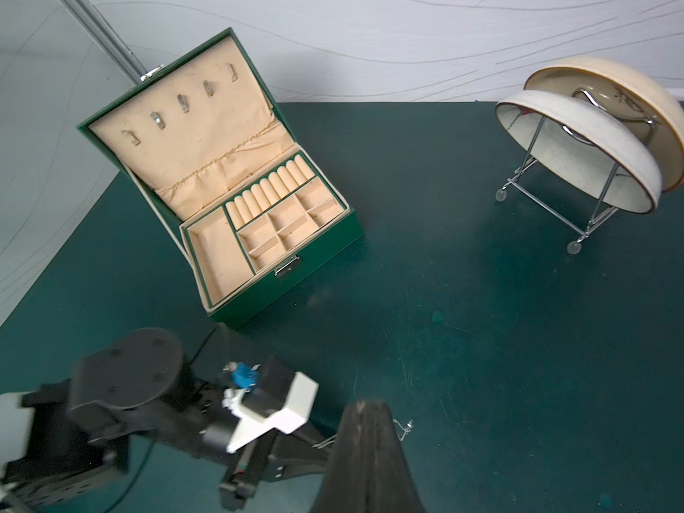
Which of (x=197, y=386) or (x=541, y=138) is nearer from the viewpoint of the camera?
(x=197, y=386)

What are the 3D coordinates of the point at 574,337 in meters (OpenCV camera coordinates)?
(0.266, 0.086, 0.331)

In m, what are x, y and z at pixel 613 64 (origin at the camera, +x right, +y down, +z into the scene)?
(0.245, -0.162, 0.257)

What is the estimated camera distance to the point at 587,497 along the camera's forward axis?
0.880 ft

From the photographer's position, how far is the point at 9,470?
8.87 inches

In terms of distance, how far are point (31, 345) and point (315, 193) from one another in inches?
21.09

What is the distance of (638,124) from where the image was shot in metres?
0.264

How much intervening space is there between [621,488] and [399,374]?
0.220 meters

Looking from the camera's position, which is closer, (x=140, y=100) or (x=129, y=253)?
(x=140, y=100)

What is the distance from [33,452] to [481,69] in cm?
68.8

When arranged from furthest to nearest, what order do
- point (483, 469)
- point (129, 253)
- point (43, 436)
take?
point (129, 253) > point (483, 469) > point (43, 436)

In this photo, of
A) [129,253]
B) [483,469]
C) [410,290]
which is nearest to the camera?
[483,469]

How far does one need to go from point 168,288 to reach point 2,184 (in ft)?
1.241

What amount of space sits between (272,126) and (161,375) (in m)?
0.376

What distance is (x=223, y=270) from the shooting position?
43.2 centimetres

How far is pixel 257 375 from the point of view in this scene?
247mm

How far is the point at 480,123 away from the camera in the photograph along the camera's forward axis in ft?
1.696

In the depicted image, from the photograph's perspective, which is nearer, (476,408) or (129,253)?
(476,408)

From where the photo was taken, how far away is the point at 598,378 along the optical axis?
0.308m

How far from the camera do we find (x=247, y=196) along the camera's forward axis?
0.474 meters

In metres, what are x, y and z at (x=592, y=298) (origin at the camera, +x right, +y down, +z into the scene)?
(0.300, 0.046, 0.345)

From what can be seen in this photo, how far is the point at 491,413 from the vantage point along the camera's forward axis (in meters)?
0.318

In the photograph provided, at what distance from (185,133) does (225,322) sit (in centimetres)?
25.6
